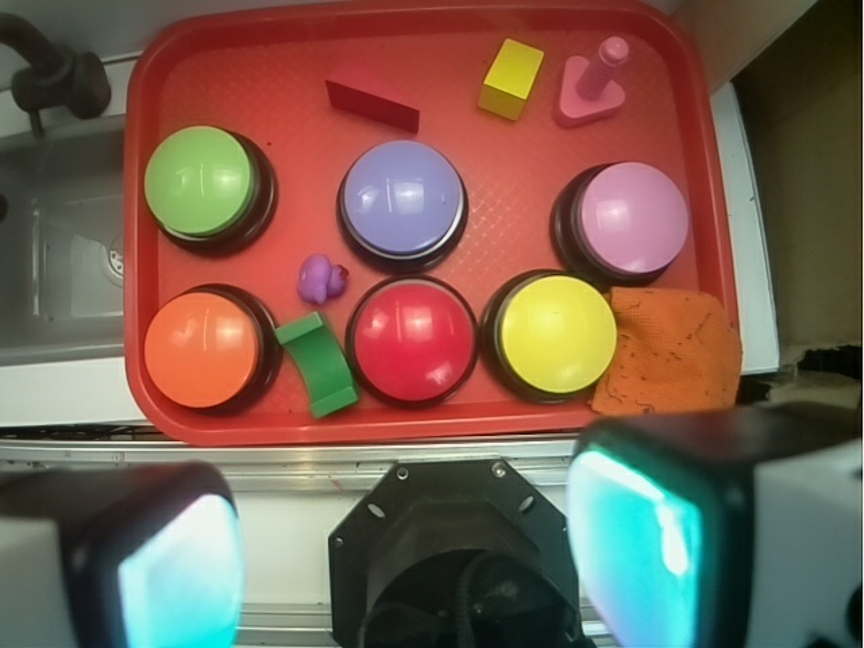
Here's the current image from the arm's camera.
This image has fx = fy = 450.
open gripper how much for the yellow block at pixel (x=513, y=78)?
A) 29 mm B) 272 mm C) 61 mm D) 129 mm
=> A)
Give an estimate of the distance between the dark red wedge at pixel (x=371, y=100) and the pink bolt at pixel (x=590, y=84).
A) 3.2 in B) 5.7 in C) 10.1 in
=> B)
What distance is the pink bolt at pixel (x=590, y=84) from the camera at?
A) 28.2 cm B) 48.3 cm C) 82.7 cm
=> A)
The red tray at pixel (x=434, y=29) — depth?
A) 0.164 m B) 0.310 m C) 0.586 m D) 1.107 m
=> B)
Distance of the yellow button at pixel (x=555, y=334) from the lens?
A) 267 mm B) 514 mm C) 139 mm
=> A)
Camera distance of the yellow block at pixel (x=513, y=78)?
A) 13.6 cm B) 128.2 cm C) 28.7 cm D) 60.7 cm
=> C)
